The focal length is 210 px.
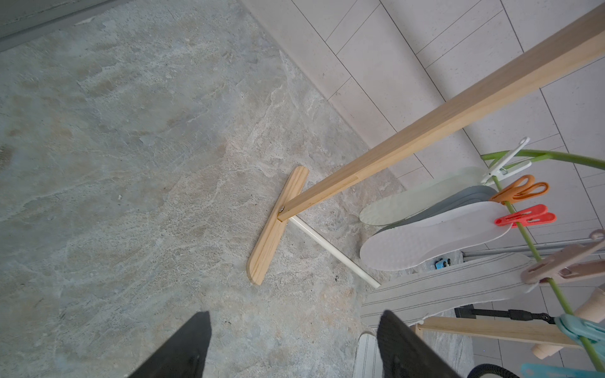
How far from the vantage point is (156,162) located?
27.3 cm

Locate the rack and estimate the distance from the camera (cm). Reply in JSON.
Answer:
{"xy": [278, 226], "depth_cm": 34.2}

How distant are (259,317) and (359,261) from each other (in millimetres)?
238

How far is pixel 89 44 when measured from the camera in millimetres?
270

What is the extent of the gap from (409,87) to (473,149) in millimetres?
238

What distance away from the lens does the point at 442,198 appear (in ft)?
1.162

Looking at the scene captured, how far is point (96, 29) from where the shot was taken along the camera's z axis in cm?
28.0

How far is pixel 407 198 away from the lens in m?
0.416

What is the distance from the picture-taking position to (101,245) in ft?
0.729

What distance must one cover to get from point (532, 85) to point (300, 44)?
0.490 m

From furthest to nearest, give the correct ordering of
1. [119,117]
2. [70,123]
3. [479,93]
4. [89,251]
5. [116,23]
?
[116,23]
[119,117]
[70,123]
[89,251]
[479,93]

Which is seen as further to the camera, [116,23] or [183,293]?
[116,23]

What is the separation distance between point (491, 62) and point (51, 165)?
27.74 inches

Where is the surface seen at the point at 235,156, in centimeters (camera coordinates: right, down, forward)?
(-9.5, -6.3, 34.4)

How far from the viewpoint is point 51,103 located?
23.1 centimetres

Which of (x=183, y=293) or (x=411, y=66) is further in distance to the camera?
(x=411, y=66)

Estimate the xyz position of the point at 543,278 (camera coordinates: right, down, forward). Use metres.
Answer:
(0.247, 0.074, 0.208)

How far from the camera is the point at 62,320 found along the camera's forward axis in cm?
19.2
